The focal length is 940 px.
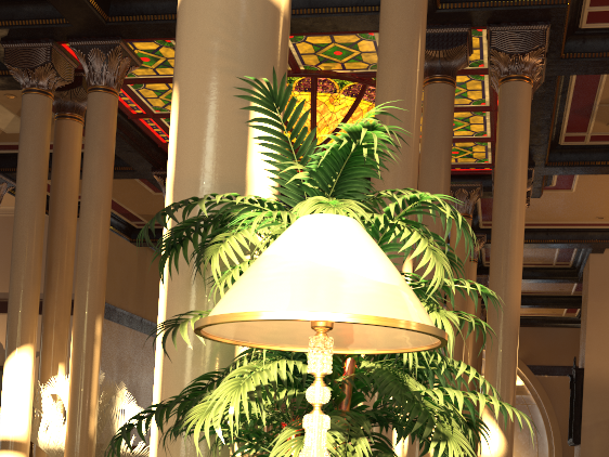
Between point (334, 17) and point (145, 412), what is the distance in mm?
8863

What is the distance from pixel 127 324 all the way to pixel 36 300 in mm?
10309

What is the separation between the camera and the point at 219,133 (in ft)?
9.54

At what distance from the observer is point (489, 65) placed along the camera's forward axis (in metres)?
10.9

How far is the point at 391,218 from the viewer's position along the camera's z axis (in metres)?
2.28

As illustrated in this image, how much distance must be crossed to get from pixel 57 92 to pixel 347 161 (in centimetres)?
1081

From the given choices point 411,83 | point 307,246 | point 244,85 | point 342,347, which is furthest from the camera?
point 411,83

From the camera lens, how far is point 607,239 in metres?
19.6

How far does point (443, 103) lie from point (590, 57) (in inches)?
77.5

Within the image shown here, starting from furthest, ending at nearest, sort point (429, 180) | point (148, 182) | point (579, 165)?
point (148, 182) > point (579, 165) > point (429, 180)

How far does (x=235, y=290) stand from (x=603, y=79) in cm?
1188

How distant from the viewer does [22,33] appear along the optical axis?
38.2 feet

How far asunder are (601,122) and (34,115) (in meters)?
7.81

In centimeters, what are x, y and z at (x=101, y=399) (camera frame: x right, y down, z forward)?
(-248, 207, 1148)

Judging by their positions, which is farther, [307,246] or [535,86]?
[535,86]

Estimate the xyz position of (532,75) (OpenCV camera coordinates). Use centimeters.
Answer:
(245, -162, 1071)

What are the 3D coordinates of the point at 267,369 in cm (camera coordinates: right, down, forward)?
(-8, 31, 207)

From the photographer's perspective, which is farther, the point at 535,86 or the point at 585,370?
the point at 585,370

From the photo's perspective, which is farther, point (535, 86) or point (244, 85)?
point (535, 86)

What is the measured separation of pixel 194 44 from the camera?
300cm

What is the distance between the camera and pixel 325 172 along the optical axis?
2.42m

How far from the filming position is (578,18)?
11.1 meters

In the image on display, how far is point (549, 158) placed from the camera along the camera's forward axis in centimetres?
1511
